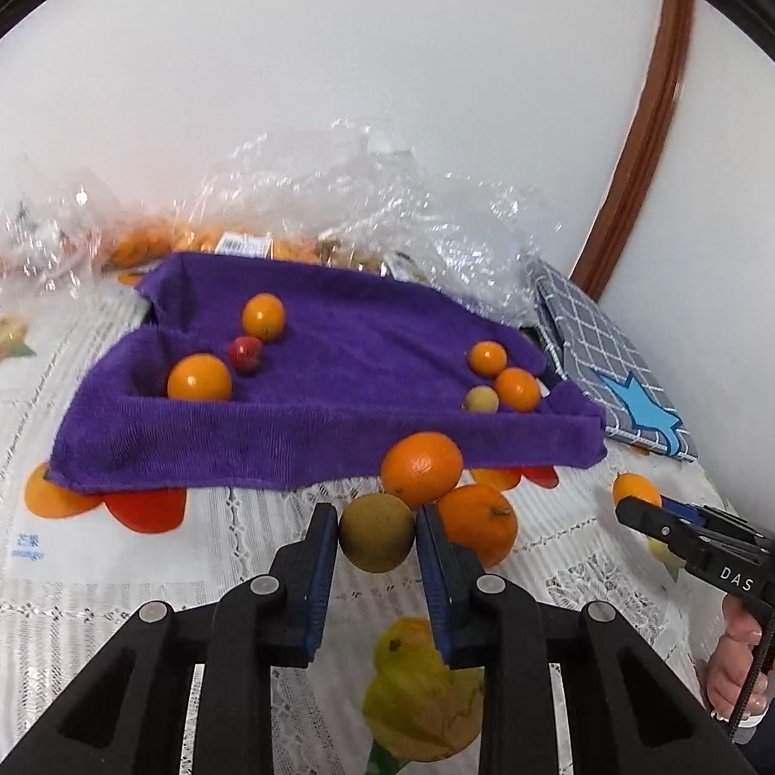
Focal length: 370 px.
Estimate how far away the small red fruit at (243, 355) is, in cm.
22.4
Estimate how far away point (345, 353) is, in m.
0.28
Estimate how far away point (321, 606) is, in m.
0.08
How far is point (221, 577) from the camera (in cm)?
12.9
